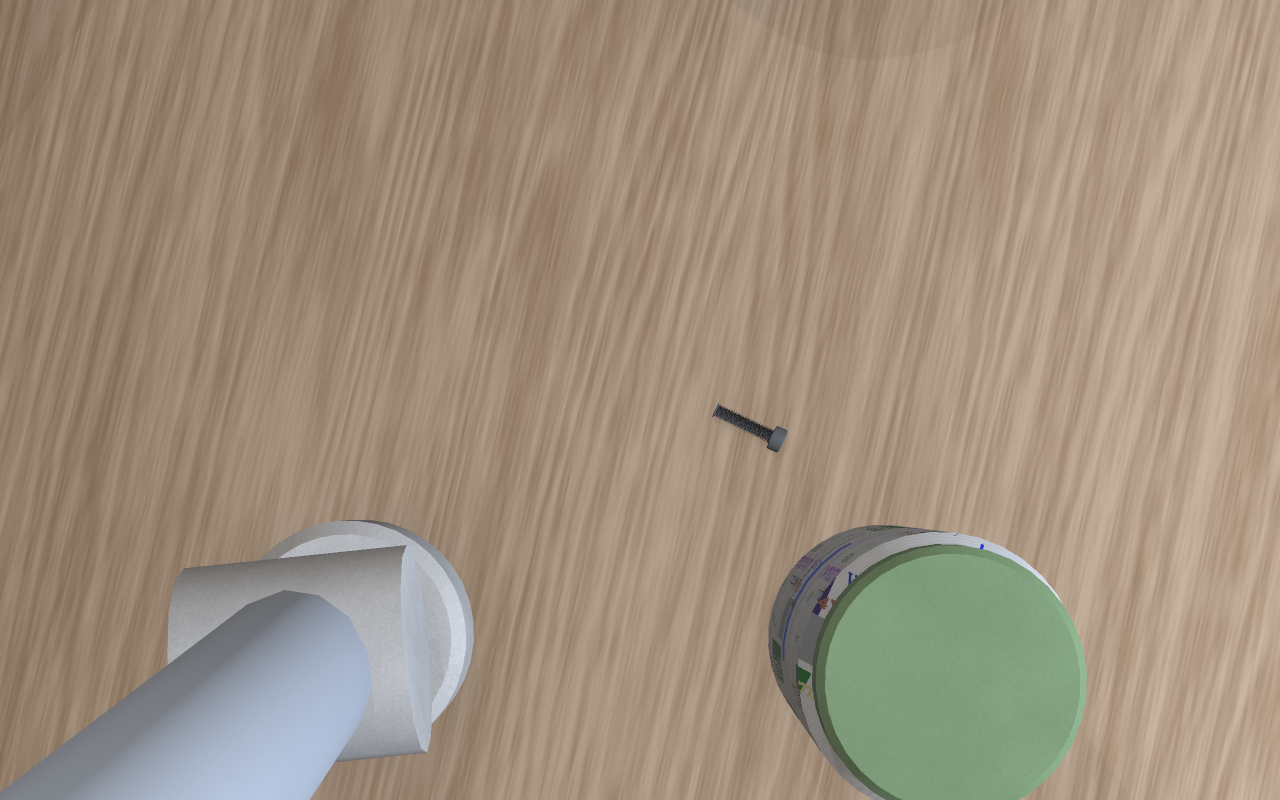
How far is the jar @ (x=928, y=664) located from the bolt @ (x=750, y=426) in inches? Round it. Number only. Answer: 6
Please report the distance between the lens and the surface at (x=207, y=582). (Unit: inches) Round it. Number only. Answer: 20
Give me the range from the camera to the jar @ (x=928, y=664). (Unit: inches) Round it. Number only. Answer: 18
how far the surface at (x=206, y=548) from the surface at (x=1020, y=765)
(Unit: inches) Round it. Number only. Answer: 11
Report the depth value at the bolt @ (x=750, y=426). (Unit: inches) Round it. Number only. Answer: 24
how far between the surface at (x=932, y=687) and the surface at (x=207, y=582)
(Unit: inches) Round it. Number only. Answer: 7
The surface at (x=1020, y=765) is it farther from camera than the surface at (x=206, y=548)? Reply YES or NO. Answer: NO
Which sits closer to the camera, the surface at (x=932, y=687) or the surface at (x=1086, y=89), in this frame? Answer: surface at (x=932, y=687)
